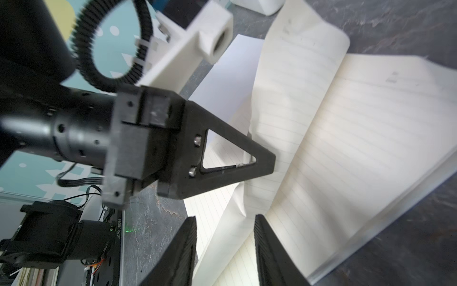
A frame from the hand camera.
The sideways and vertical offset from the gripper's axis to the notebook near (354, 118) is 0.113 meters to the right and 0.039 meters up.
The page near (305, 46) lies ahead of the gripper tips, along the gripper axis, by 0.097 meters.
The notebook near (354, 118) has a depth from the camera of 0.141 meters.
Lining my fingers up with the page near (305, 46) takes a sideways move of 0.070 meters to the right.
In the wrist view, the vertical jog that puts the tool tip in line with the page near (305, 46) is 0.093 meters up.
